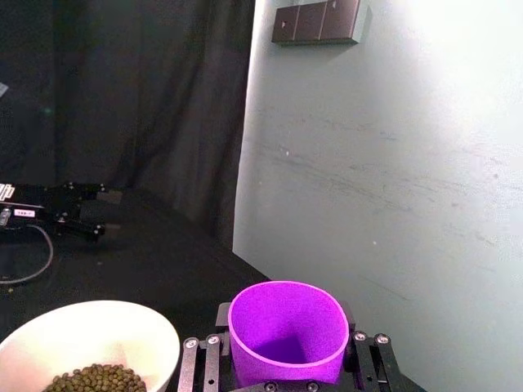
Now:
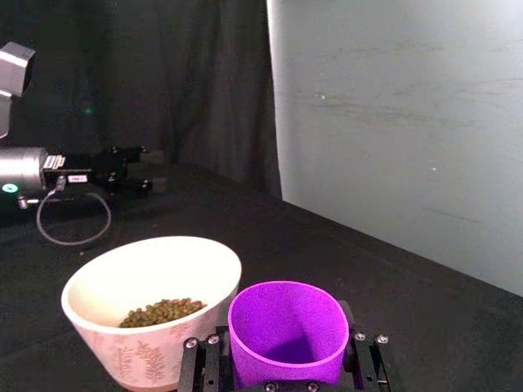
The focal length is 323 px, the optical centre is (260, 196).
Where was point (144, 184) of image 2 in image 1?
[96, 230]
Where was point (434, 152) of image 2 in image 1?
[377, 228]
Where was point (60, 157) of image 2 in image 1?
[9, 186]
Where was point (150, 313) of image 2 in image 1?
[77, 381]
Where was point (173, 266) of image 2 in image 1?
[111, 331]
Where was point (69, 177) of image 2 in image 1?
[16, 211]
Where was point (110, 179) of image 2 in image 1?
[61, 220]
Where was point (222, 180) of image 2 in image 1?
[176, 218]
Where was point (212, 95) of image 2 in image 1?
[182, 128]
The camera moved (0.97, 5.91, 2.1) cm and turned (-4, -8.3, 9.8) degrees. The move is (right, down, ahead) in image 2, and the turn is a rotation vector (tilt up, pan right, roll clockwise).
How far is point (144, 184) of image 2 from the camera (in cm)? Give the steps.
In image 1: (96, 230)
Lens distortion: small
Without the rotation = (96, 230) rotated by (4, 8.3, -9.8) degrees = (158, 228)
Disparity in y = 228 - 184 = 44 px
Pixels from centre = 228 - 196 = 32 px
Depth = (focal length * move down - pixels from centre * move ahead) / disparity = (323 * 5.91 - 32 * 2.1) / 44 = (1908.93 - 67.2) / 44 = 1841.73 / 44 = 41.9 cm
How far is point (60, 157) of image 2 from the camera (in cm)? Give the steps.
In image 1: (9, 186)
Lens distortion: small
Without the rotation = (9, 186) rotated by (4, 8.3, -9.8) degrees = (77, 201)
Disparity in y = 201 - 157 = 44 px
Pixels from centre = 201 - 196 = 5 px
Depth = (focal length * move down - pixels from centre * move ahead) / disparity = (323 * 5.91 - 5 * 2.1) / 44 = (1908.93 - 10.5) / 44 = 1898.43 / 44 = 43.1 cm
